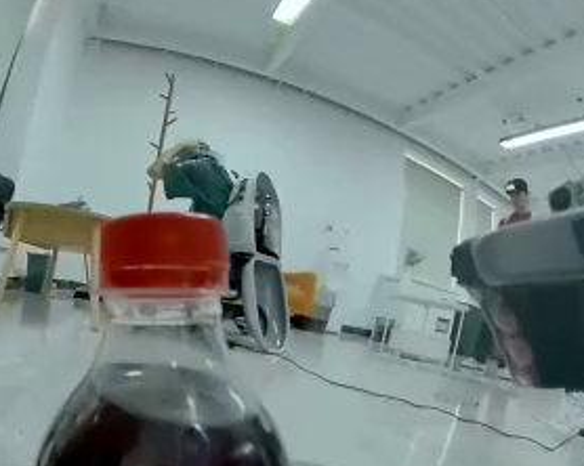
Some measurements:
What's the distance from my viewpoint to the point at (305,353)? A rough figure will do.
I'd say 62 inches.

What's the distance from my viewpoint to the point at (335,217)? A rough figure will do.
I'd say 155 inches.

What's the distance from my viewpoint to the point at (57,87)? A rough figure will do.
I'd say 84 inches.

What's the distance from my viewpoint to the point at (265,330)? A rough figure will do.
I'd say 57 inches.

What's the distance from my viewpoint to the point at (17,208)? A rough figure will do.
I'd say 35 inches.

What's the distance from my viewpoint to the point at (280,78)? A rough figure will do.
I'd say 150 inches.

